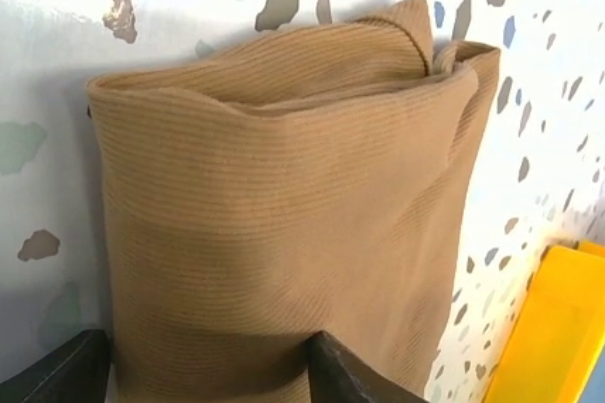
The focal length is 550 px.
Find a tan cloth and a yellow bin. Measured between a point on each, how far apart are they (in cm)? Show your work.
Tan cloth: pixel (287, 173), depth ~ 11.7 cm
Yellow bin: pixel (580, 287), depth ~ 41.1 cm
Gap across the image ~ 25.3 cm
Depth gap = 41.1 - 11.7 = 29.4 cm
Distance = sqrt(gap across the image**2 + depth gap**2) = sqrt(25.3**2 + 29.4**2) = 38.8 cm
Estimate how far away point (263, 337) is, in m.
0.138
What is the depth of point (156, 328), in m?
0.130
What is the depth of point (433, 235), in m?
0.211
